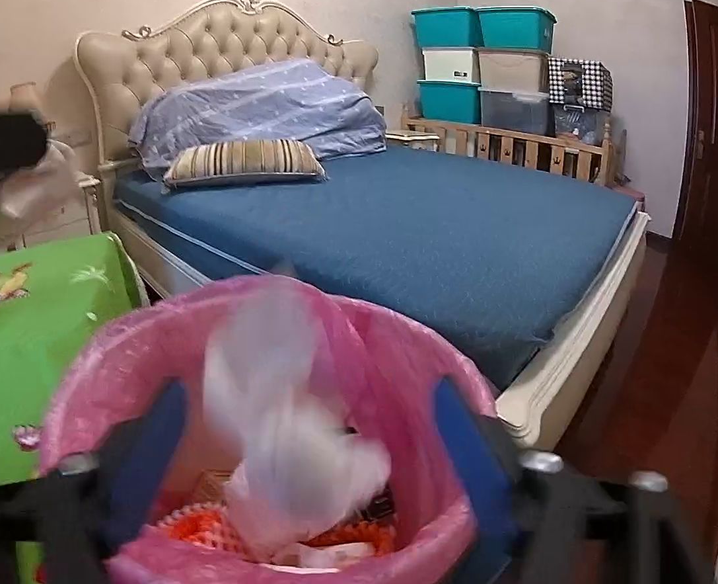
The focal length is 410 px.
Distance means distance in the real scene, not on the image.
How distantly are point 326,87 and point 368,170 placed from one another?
2.210 ft

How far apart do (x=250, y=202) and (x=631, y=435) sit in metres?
1.479

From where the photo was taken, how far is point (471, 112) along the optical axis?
9.566ft

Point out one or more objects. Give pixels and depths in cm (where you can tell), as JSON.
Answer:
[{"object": "blurred white tissue", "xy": [291, 438]}, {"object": "blue bed", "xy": [411, 234], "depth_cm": 89.9}, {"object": "pink liner", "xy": [396, 385], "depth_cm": 27.4}]

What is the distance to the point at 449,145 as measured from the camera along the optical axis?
3.162 metres

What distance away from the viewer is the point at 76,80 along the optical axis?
146.1 centimetres

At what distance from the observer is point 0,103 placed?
1207 mm

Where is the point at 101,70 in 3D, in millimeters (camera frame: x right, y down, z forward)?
(-1209, -1073, 1455)

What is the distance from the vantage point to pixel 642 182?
2821mm

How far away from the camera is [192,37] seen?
5.718 feet

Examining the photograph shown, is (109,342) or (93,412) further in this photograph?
(109,342)

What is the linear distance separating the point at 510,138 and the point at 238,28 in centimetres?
202.9

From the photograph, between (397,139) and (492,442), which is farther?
(397,139)

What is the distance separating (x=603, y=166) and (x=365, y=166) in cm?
179.0

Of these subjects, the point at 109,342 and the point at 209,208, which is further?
the point at 209,208

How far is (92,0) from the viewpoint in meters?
1.345

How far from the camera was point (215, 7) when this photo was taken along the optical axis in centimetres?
178.9

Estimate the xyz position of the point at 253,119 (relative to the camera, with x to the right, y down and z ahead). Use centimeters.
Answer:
(-46.0, -77.5, 166.8)
